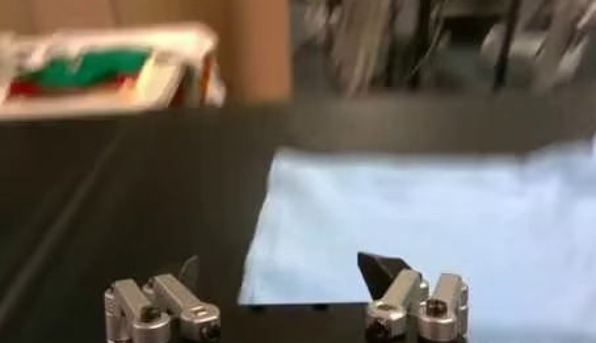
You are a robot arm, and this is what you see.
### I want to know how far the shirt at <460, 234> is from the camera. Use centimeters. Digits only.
41.2

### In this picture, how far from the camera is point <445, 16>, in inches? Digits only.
149.1

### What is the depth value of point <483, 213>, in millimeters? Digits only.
437

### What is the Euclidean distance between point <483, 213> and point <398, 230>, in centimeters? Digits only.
9.0

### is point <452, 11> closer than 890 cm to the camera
Yes.

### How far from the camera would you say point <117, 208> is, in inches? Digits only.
18.0

